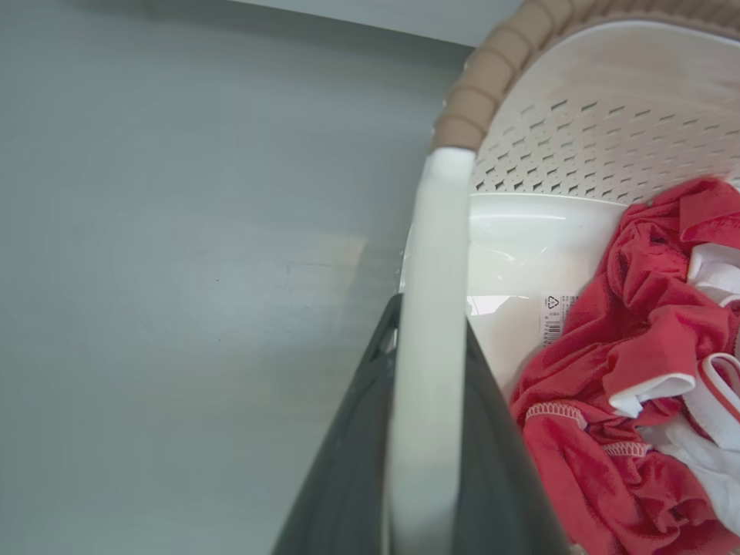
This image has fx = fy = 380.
The 3D distance between point (711, 462) and point (519, 298) comes to eleven centimetres.
The z-distance from the camera to point (519, 298) is nineteen centimetres.
Along the camera's viewing axis, point (711, 462) is thirteen centimetres out.
In camera coordinates, point (603, 227) has a depth of nineteen centimetres.
